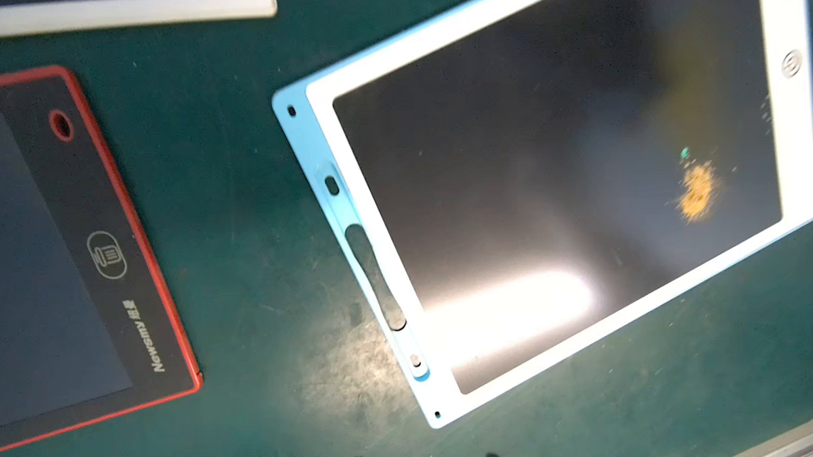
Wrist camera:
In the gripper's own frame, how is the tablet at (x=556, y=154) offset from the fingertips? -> 7.1 centimeters to the right / 4.1 centimeters up / 13.5 centimeters forward.
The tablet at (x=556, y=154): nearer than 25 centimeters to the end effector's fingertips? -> Yep.
